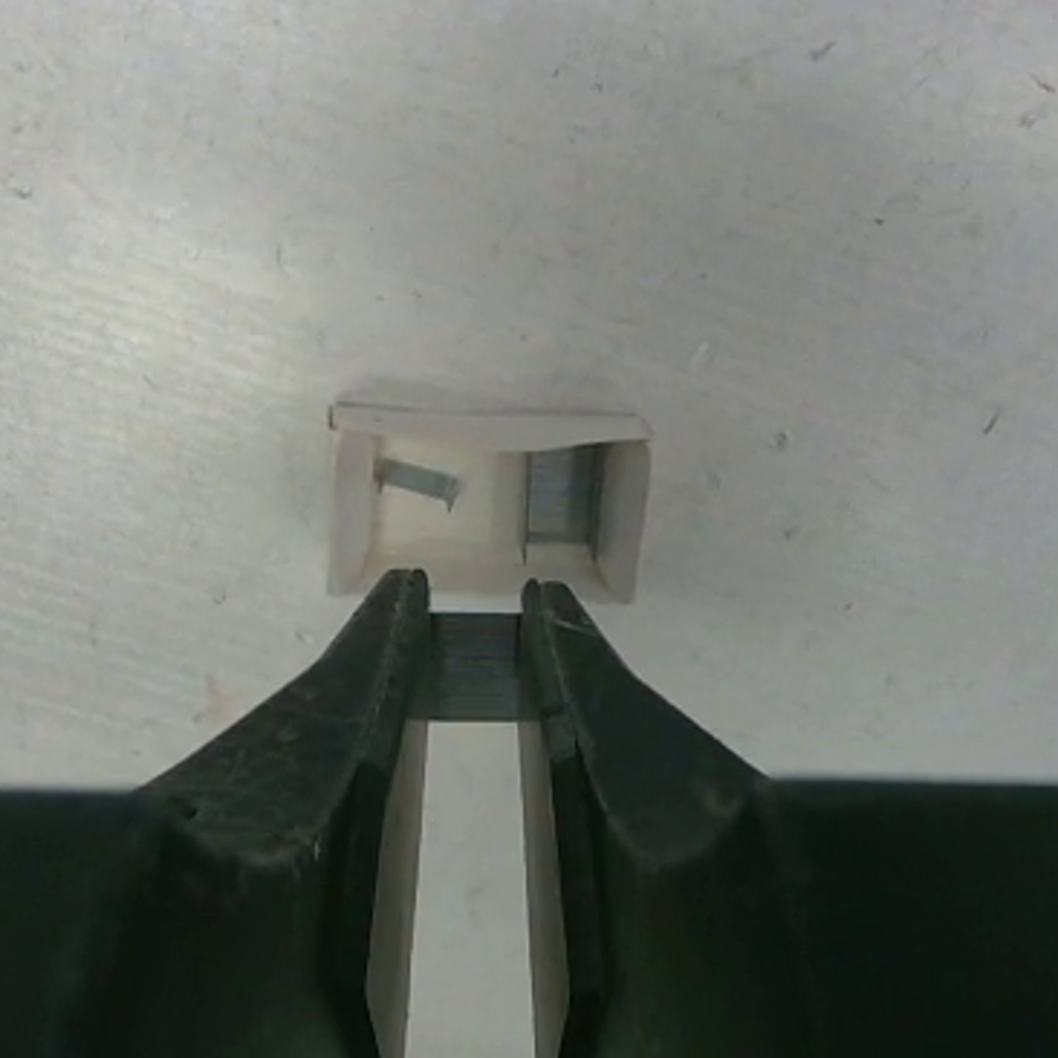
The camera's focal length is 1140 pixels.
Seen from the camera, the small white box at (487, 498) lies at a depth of 0.199 m.
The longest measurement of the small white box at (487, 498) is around 0.054 m.
